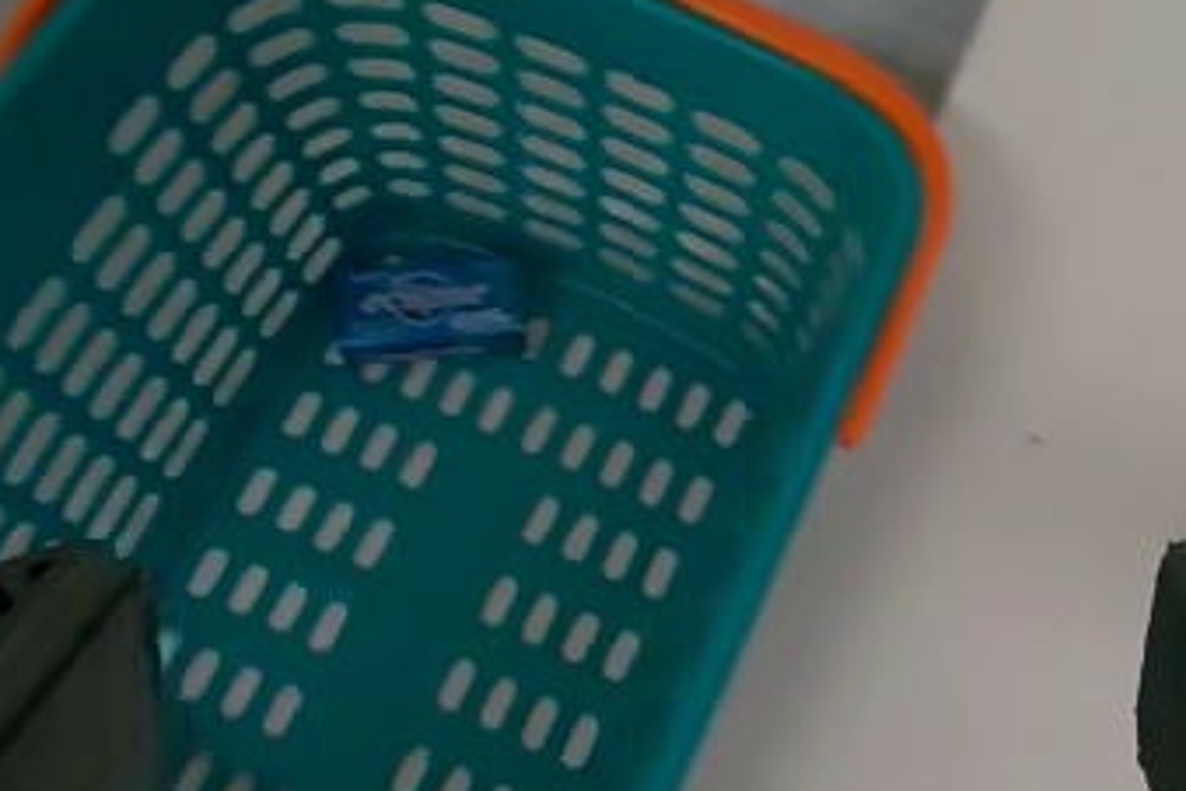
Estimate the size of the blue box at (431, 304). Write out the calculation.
True span ≈ 8.3 cm
Endpoints: (327, 304), (526, 304)
Span in the image = 526 - 327 = 199 px
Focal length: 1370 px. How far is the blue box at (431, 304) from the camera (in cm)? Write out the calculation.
Depth = focal length × true span / span in the image = 1370 × 8.3 / 199 = 57.1 cm
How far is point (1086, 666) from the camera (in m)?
0.421
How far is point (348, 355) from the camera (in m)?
0.565
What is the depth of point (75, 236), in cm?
42.7
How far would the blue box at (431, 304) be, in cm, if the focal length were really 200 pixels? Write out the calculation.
Depth = focal length × true span / span in the image = 200 × 8.3 / 199 = 8.3 cm
